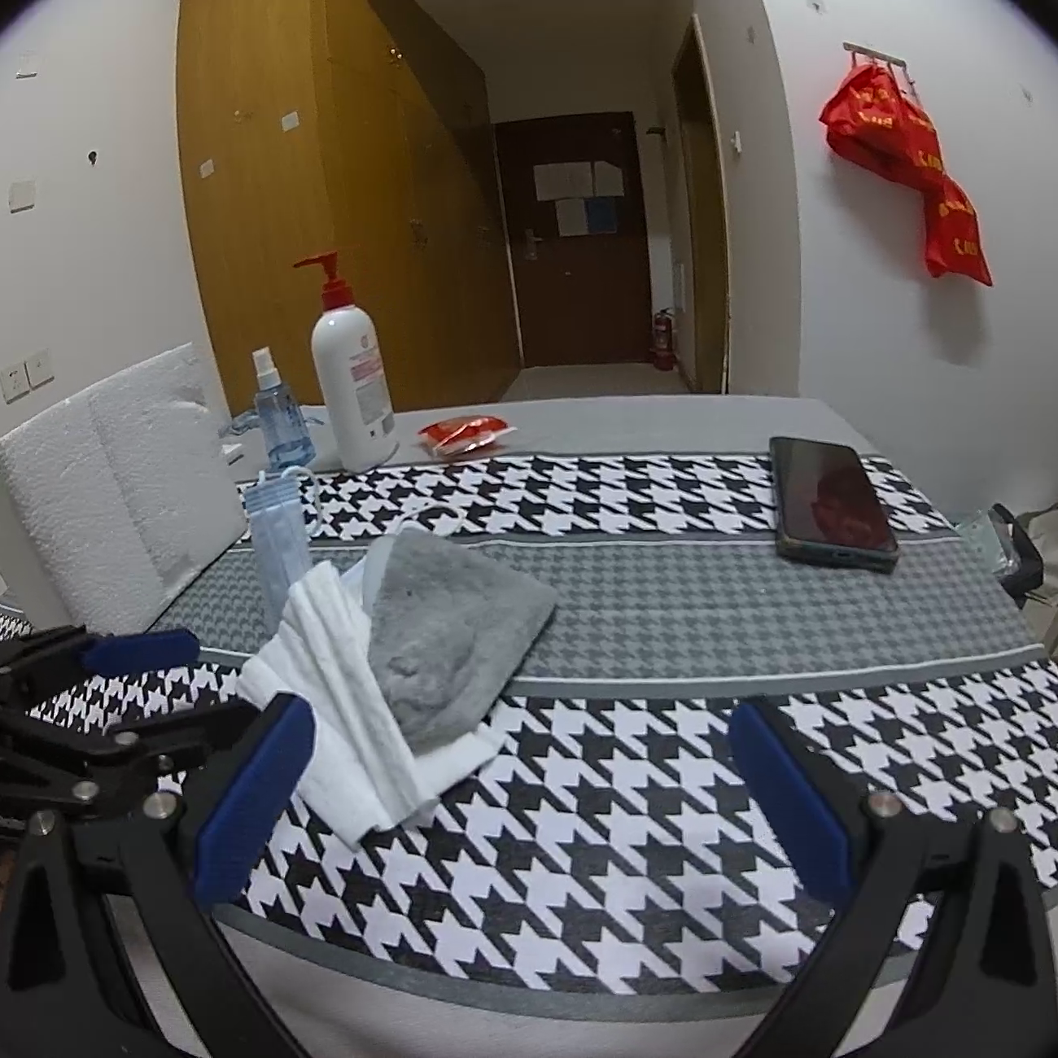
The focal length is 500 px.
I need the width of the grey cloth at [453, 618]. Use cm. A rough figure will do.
6cm.
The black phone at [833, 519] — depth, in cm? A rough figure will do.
26cm.
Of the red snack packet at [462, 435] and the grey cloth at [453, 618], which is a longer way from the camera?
The red snack packet.
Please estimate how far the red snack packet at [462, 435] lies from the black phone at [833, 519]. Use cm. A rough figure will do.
29cm.
